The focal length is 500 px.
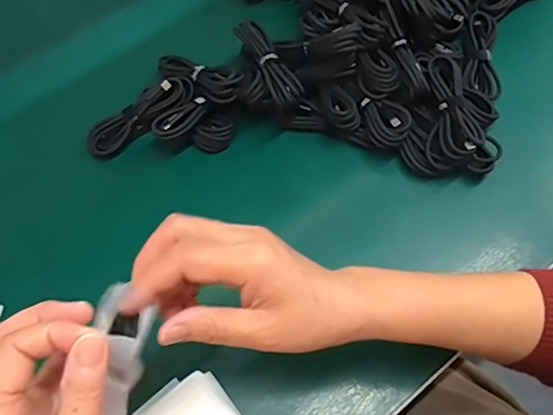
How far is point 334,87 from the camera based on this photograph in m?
0.493

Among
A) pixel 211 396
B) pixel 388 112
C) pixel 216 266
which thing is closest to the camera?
pixel 216 266

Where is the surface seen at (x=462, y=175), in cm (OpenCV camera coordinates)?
(17.7, -3.0, 47.8)

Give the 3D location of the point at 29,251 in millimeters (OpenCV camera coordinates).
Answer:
(-234, 41, 465)

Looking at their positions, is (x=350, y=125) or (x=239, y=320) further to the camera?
(x=350, y=125)

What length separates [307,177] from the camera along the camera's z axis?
0.507 m

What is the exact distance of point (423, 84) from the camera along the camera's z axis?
0.473m

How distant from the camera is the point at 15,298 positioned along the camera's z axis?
1.432 ft

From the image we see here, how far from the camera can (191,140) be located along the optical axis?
1.634 feet

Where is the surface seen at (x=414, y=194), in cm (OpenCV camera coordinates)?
(13.2, -1.2, 48.0)

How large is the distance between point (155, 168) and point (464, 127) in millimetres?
306

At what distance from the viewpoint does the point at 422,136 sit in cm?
49.0

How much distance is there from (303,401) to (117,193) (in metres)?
0.282

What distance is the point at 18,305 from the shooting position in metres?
0.435

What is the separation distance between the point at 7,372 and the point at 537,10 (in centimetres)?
63.5

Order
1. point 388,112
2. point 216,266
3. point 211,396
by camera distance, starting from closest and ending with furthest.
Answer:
point 216,266
point 211,396
point 388,112

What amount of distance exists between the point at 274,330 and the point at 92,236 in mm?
293

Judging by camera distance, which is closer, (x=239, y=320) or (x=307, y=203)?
(x=239, y=320)

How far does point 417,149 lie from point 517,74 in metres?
0.191

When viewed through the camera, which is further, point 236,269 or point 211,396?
point 211,396

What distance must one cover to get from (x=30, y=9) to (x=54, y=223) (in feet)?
0.956

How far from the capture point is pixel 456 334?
1.034 ft

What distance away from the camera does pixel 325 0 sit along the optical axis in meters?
0.525
